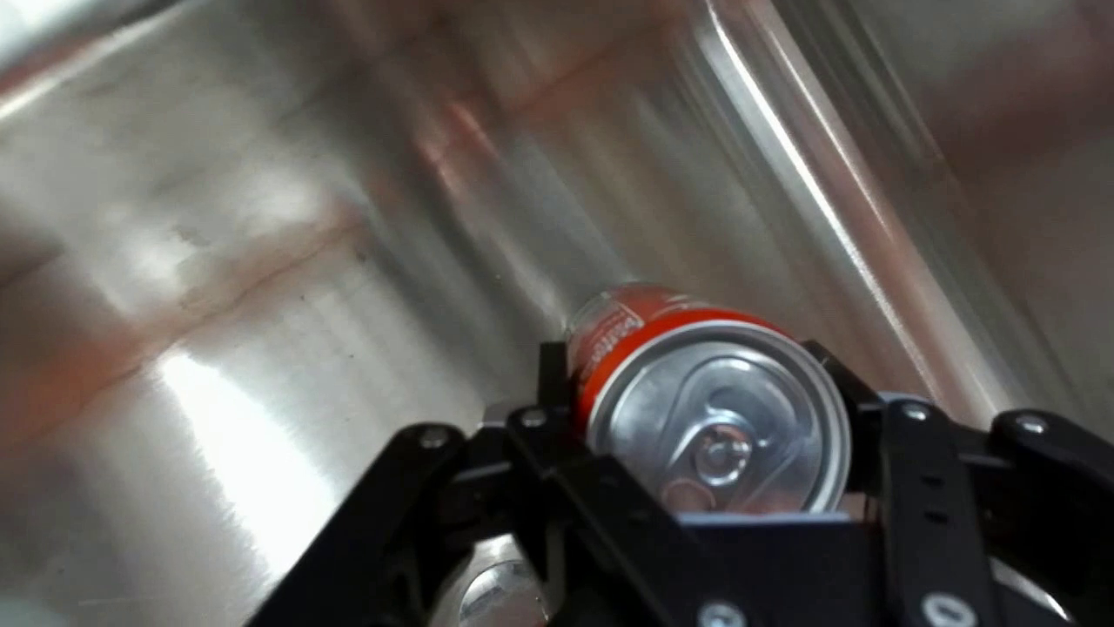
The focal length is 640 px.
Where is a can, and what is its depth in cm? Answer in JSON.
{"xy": [709, 403], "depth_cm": 13.8}
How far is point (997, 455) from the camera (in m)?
0.116
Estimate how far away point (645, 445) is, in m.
0.137
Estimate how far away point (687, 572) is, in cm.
7.6
